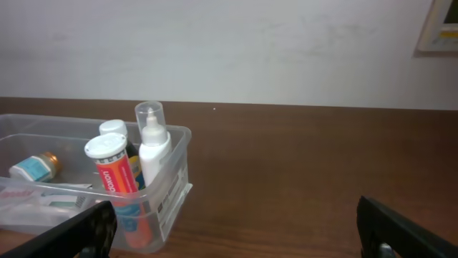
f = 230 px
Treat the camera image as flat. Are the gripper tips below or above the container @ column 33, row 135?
Below.
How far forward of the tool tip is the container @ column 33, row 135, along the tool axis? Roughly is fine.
Approx. 246 millimetres.
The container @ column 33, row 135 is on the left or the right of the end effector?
Left.
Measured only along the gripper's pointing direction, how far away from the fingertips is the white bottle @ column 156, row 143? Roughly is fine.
Approx. 169 millimetres.
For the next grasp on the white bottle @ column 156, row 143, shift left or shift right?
Left.
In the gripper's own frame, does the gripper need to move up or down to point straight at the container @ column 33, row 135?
Down.
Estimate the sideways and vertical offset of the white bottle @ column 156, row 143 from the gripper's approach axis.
Left: 84 millimetres and down: 59 millimetres.
